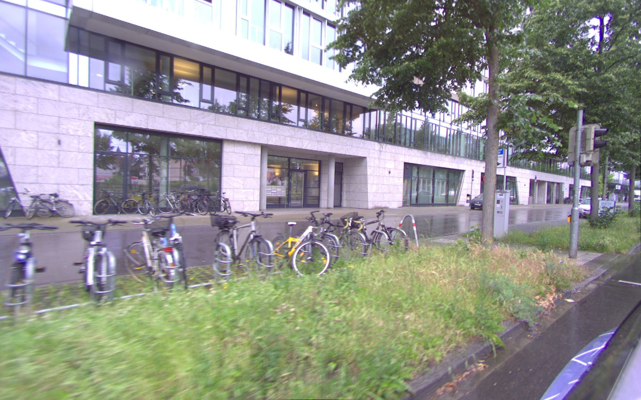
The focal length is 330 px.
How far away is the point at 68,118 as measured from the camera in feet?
41.4

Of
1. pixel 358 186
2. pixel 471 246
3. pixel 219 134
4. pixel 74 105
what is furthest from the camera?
pixel 358 186

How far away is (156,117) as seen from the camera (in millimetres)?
14582

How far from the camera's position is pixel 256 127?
58.2ft

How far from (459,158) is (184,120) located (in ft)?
85.0

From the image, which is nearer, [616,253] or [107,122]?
[616,253]

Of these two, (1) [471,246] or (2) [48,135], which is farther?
(2) [48,135]

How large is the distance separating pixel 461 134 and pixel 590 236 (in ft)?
81.1

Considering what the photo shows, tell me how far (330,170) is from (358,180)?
2860mm

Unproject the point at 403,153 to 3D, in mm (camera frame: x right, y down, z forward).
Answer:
(6870, -3264, 26220)

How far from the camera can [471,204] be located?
26.8m

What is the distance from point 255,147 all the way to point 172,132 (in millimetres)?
4375

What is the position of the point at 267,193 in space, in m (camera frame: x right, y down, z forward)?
(-3.04, -0.18, 20.61)

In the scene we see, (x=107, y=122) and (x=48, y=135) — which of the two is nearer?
(x=48, y=135)

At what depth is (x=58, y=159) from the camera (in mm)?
12442

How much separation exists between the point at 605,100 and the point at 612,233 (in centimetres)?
569

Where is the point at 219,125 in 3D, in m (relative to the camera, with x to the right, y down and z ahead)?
(-4.78, -3.36, 16.42)

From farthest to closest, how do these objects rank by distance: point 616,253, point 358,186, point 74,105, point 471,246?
point 358,186, point 74,105, point 616,253, point 471,246

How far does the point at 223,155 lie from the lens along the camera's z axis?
55.6 ft

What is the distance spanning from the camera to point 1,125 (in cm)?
1141

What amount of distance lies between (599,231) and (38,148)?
19357 millimetres

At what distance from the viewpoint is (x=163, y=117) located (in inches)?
582

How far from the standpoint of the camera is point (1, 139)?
11435mm
